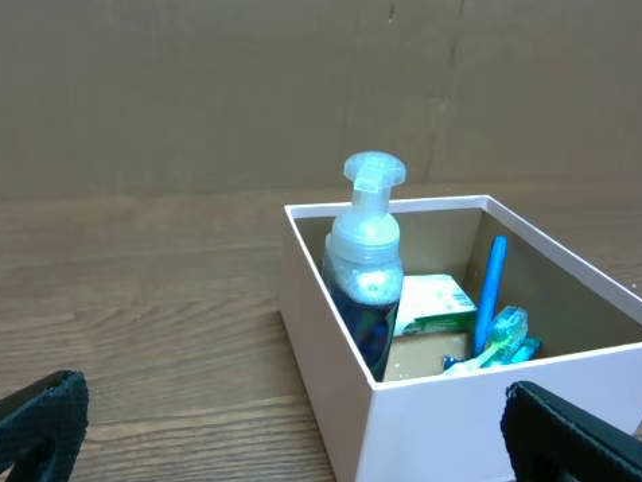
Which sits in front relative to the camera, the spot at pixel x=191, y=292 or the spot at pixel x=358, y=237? The spot at pixel x=358, y=237 is the nearer one.
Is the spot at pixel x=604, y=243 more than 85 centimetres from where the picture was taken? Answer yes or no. No
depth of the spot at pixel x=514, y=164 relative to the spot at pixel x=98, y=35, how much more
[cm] Estimated 25.0 centimetres.
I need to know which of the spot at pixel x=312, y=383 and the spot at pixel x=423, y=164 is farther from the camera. the spot at pixel x=423, y=164
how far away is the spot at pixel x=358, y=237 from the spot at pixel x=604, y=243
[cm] Roughly 44.3 centimetres.
